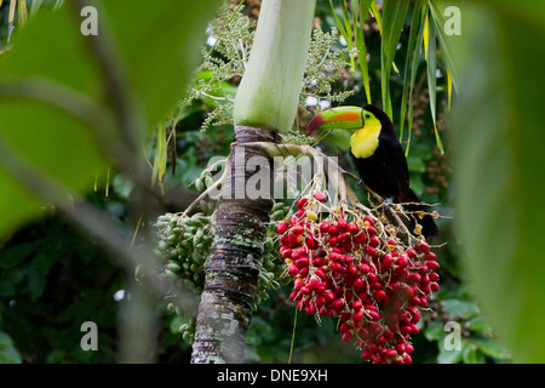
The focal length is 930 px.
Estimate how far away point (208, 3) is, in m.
1.022
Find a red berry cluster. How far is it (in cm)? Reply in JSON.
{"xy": [359, 277], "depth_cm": 213.3}
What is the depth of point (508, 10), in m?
1.008
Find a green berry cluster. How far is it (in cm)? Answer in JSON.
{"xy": [195, 252], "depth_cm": 237.0}
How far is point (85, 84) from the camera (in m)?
1.039
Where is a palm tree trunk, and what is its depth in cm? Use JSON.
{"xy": [233, 257], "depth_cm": 213.1}
